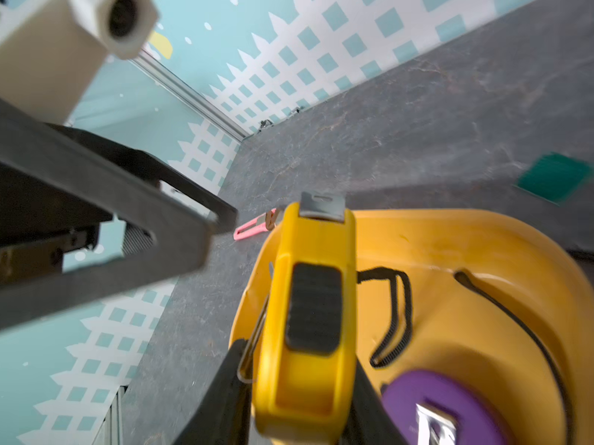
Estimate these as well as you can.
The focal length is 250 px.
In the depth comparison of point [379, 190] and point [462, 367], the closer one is point [462, 367].
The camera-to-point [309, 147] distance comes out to 0.446 m.
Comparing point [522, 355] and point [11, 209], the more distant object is point [522, 355].
